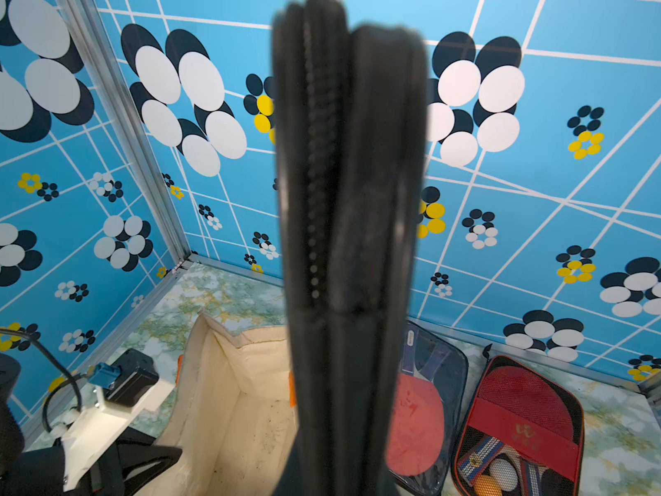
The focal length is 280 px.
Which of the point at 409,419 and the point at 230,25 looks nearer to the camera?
the point at 230,25

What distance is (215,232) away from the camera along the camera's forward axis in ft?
2.377

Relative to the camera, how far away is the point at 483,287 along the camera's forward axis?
1.934 feet

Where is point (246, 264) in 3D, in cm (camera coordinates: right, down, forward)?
(-23.1, 4.1, 76.6)

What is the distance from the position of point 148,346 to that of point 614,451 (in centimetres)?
94.6

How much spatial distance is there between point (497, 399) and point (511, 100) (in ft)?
1.646

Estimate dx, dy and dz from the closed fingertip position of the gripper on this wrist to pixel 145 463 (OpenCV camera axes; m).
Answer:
(-0.190, 0.157, 0.189)

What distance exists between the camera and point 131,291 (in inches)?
27.34

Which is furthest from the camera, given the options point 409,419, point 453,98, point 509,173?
point 409,419

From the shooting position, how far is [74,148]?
1.661 feet

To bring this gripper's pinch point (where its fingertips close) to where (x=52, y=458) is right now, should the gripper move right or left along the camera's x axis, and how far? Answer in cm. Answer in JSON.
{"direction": "left", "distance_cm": 22.5}

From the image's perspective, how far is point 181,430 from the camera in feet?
1.102

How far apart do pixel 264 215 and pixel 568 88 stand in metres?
0.549

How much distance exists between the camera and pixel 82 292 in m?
0.582

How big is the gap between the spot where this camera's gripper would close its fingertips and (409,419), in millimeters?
522

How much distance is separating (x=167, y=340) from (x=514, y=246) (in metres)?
0.732

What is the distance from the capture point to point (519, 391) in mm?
566

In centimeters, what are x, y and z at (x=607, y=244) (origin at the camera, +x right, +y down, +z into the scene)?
(45.3, -0.5, 46.1)

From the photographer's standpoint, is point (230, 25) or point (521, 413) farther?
point (521, 413)

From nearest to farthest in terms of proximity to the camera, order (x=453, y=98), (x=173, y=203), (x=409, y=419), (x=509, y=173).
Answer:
(x=453, y=98) < (x=509, y=173) < (x=409, y=419) < (x=173, y=203)

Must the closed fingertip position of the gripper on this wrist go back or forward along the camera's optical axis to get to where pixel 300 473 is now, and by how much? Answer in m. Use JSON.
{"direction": "back", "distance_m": 0.035}

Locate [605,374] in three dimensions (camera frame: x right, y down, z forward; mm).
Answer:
(617, 266, 639)

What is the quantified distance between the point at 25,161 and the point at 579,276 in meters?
0.977

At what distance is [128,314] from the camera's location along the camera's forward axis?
2.303 feet

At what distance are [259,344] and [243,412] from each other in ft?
0.696

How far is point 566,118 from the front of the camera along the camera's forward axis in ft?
1.226

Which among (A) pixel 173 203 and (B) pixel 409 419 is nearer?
(B) pixel 409 419
